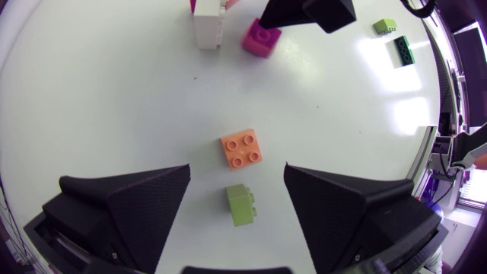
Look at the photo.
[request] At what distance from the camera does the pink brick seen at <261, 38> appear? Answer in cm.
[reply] Approx. 14.7 cm.
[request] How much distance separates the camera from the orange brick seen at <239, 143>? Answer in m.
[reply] Approx. 0.157 m.
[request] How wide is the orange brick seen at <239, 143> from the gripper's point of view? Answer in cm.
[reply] Approx. 3.2 cm.
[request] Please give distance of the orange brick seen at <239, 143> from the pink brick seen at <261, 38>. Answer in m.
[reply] Approx. 0.100 m.
